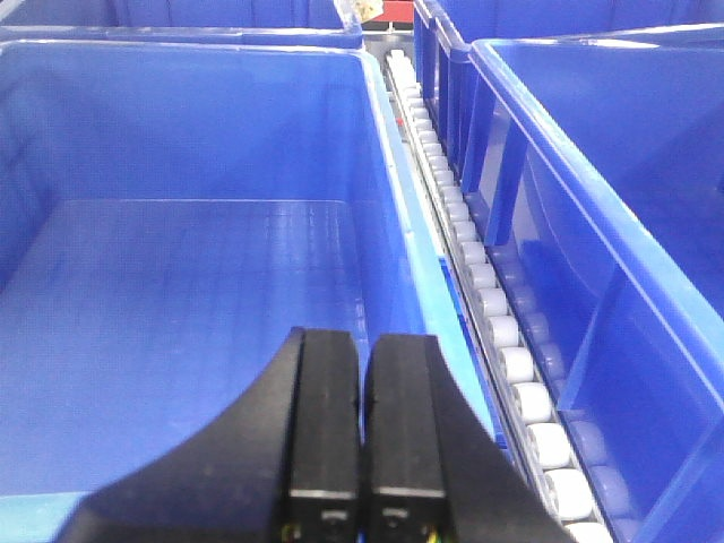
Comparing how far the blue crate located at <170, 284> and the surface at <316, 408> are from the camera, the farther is the blue crate located at <170, 284>.
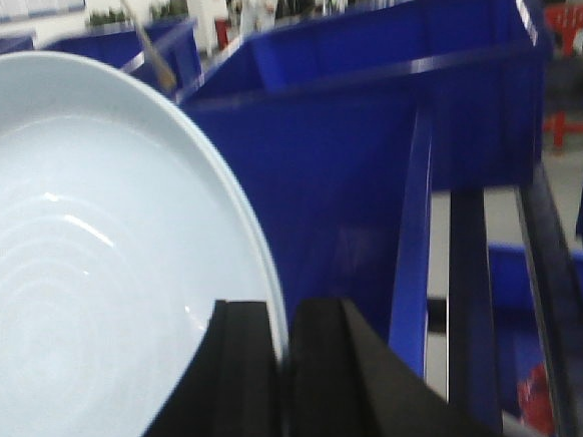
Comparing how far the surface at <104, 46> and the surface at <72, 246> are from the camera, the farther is the surface at <104, 46>.
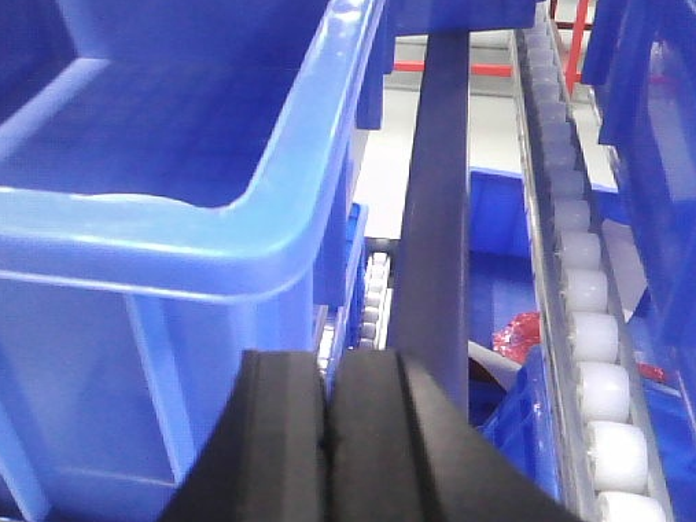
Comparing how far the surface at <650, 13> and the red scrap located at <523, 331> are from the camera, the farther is the red scrap located at <523, 331>.
